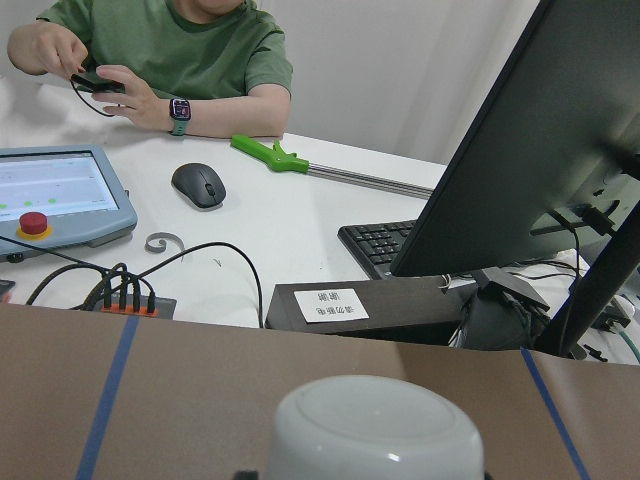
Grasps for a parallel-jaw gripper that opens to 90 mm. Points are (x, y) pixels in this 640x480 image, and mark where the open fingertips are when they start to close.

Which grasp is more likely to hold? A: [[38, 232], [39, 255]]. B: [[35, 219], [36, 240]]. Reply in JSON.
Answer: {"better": "B", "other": "finger_hits_object"}

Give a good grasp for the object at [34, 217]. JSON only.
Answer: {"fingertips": [[9, 219], [59, 238]]}

